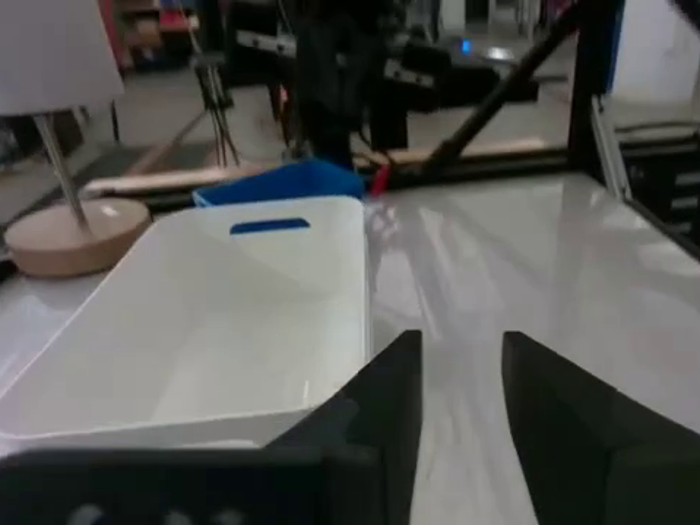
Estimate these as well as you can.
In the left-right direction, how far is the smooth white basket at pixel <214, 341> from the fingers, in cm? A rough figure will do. 18 cm left
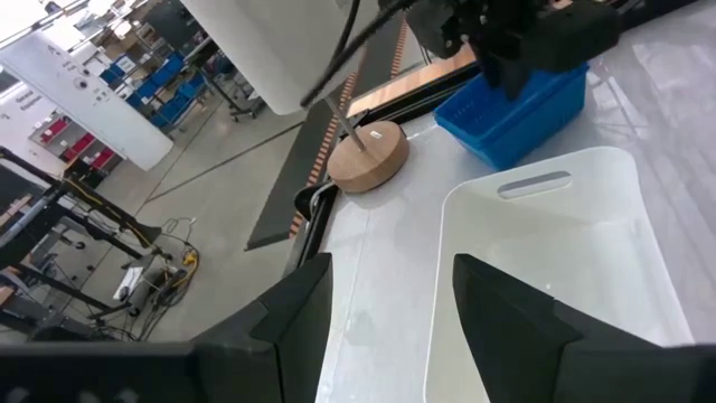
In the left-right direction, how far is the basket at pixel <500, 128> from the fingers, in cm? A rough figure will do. 14 cm right
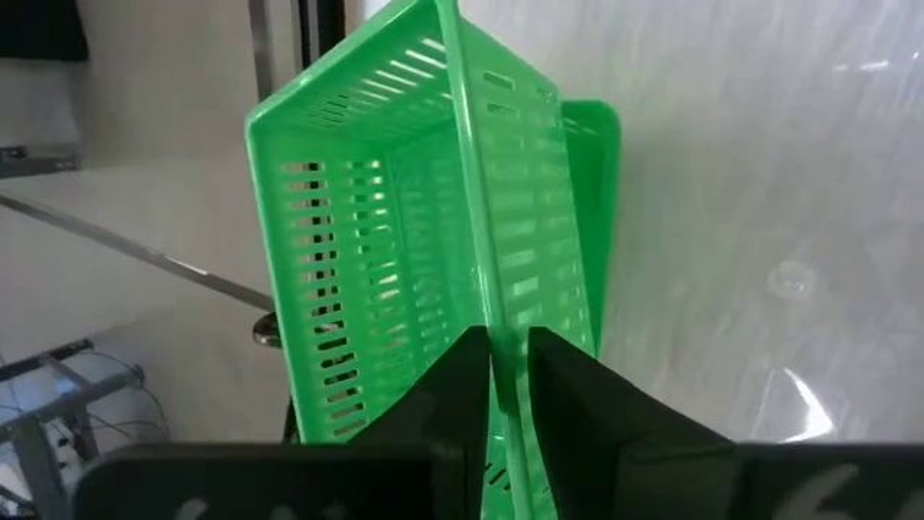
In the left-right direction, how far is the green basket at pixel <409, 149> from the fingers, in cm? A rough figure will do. 4 cm left
